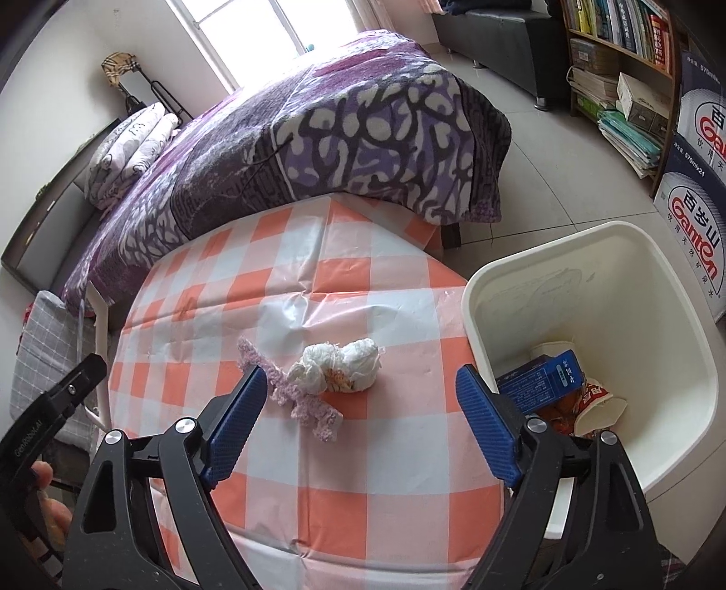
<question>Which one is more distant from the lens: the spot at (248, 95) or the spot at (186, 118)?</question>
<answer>The spot at (186, 118).</answer>
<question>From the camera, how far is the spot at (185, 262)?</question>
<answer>40.5 centimetres.</answer>
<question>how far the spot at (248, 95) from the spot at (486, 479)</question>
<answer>118.6 centimetres.</answer>
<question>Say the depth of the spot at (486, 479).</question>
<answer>14.0 centimetres.</answer>
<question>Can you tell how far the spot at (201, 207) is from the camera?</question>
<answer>42.2 centimetres.</answer>
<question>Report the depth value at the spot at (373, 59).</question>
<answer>40.3 centimetres.</answer>
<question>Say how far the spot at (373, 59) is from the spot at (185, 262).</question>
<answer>52.0 centimetres.</answer>
